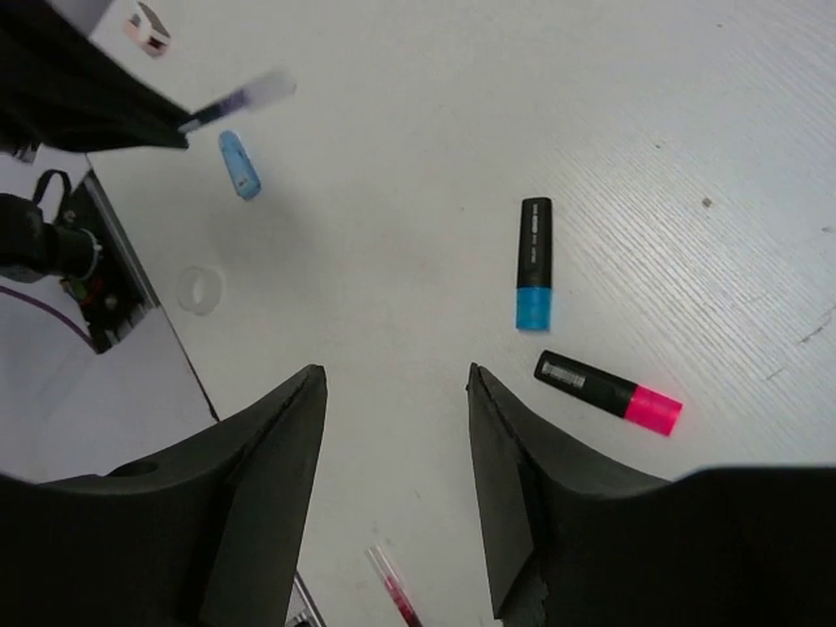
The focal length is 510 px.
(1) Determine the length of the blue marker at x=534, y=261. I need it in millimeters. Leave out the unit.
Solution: 104
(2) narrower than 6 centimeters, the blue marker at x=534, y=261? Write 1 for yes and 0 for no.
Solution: 1
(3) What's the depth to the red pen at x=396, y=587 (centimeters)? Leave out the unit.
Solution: 45.0
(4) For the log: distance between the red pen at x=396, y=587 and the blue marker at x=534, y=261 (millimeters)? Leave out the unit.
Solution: 307
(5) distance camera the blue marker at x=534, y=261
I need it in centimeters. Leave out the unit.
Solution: 40.1
